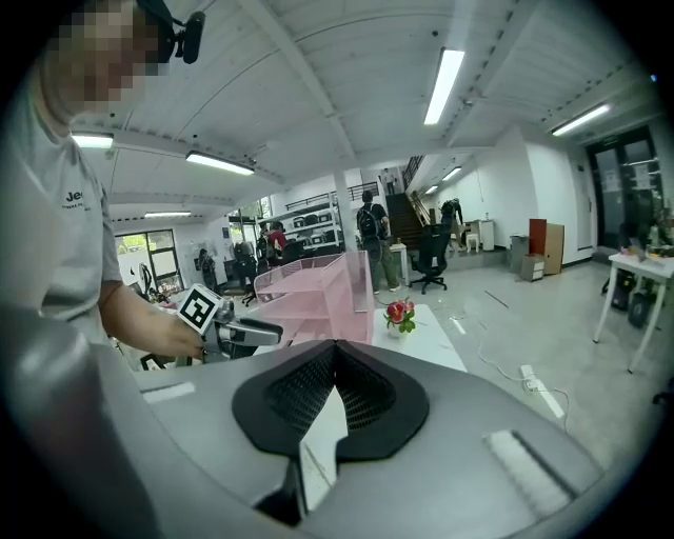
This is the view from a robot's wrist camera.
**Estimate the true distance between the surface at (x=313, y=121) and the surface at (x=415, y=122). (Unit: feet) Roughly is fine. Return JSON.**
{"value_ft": 6}

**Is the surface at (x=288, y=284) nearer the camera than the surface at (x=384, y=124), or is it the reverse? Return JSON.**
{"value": "surface at (x=288, y=284)"}

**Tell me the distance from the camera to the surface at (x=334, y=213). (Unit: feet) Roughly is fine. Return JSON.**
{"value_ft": 10}

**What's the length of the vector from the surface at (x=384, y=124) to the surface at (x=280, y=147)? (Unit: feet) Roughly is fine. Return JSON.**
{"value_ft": 6}

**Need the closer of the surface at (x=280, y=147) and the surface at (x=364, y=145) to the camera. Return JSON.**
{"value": "surface at (x=280, y=147)"}

